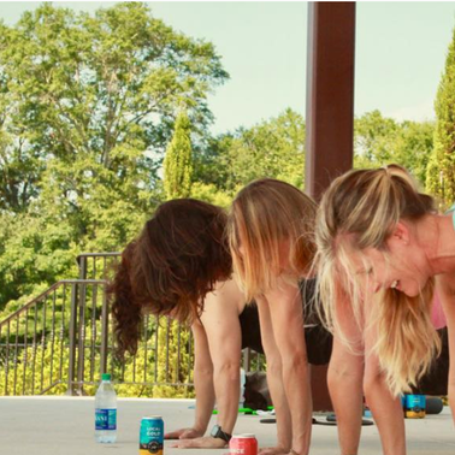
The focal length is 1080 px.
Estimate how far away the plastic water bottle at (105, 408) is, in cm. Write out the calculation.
Opposite edges: (105, 373), (105, 443)
Physical size ~ 30.2 cm
Size in the image = 443 - 373 = 70 px
Distance = focal length * physical size / size in the image = 1080 * 30.2 / 70 = 465.9 cm
